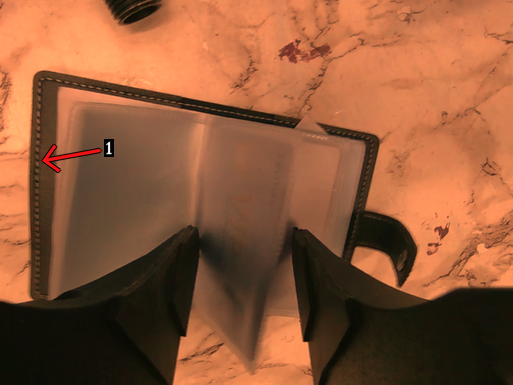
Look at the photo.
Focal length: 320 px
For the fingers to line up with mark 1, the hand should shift 8.7 centimeters to the left.
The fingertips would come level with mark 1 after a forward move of 1.8 centimeters.
